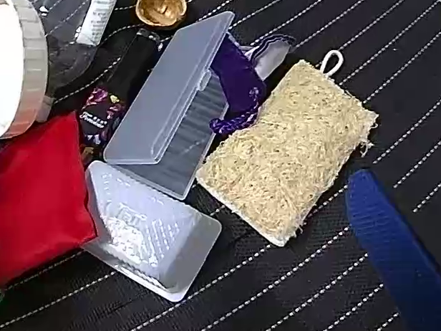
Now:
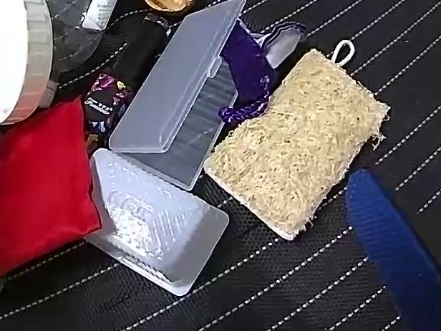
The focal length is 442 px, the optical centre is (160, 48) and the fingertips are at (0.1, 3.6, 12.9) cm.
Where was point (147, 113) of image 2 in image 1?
[140, 125]
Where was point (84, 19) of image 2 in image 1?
[78, 35]
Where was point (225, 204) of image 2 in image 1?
[217, 212]
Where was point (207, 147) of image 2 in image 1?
[199, 158]
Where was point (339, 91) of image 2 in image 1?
[327, 100]
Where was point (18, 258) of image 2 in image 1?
[18, 267]
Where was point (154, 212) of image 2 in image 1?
[148, 221]
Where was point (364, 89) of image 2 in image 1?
[352, 98]
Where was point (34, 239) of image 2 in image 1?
[32, 249]
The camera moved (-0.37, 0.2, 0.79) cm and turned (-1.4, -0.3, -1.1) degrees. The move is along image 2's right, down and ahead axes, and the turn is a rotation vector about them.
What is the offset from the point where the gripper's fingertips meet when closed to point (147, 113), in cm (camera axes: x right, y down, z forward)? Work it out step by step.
In image 1: (140, 125)
Lens distortion: small
With the camera's turn undone = (140, 125) rotated by (1.4, 0.3, 1.1) degrees = (141, 114)
Disparity in x = 141 - 147 = -6 px, too small to triangulate
Depth by eye: about 22.9 cm
Right of the camera = (x - centre x) * depth / focal length = (147 - 160) * 22.9 / 442 = -0.7 cm
Down from the camera = (y - centre y) * depth / focal length = (113 - 48) * 22.9 / 442 = 3.4 cm
From the fingertips = (right, down, depth) - fingertips = (-0.7, 3.4, 22.9) - (0.1, 3.6, 12.9) = (-0.8, -0.2, 10.0) cm
Between the fingers? no
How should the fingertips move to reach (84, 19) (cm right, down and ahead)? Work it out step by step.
In image 1: (78, 35)
Lens distortion: small
With the camera's turn undone = (78, 35) rotated by (1.4, 0.3, 1.1) degrees = (81, 23)
Disparity in y = 23 - 19 = 4 px, too small to triangulate
Depth by eye: about 27.4 cm
Right of the camera = (x - centre x) * depth / focal length = (84 - 160) * 27.4 / 442 = -4.7 cm
Down from the camera = (y - centre y) * depth / focal length = (19 - 48) * 27.4 / 442 = -1.8 cm
From the fingertips = (right, down, depth) - fingertips = (-4.7, -1.8, 27.4) - (0.1, 3.6, 12.9) = (-4.8, -5.4, 14.5) cm
Between the fingers? no
